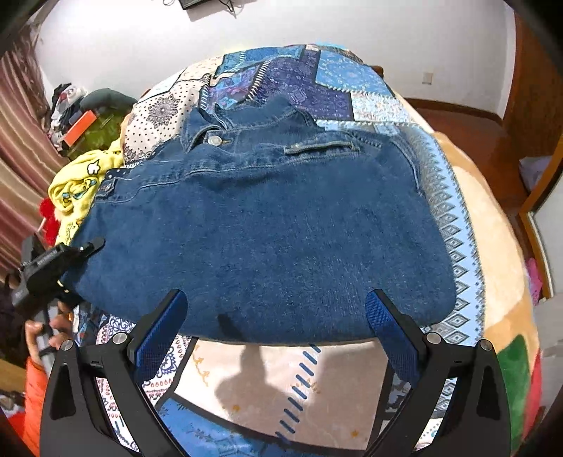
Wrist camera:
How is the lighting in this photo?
Bright and fairly even

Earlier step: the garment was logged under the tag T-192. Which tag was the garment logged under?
The garment was logged under the tag T-192.

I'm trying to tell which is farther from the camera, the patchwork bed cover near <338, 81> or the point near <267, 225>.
the patchwork bed cover

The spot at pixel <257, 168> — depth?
20.6 cm

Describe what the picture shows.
A black two-jawed gripper with blue pads reaches toward a folded denim garment on a patterned bed in a bedroom.

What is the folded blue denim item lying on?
It is lying on a bed with a patchwork-patterned cover.

